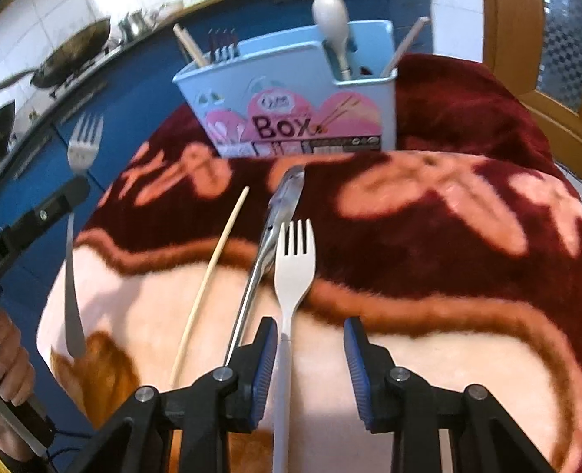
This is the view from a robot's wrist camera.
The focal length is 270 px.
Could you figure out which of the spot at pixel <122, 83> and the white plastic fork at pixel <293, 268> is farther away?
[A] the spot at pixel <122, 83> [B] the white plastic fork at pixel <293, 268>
A
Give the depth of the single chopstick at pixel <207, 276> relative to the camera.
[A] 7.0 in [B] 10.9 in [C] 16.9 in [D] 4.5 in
A
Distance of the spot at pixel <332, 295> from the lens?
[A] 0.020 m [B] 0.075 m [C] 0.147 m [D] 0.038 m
C
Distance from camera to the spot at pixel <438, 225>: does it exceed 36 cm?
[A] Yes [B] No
B
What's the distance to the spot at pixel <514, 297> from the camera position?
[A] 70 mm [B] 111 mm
B
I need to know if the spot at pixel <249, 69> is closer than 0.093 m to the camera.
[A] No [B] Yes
A
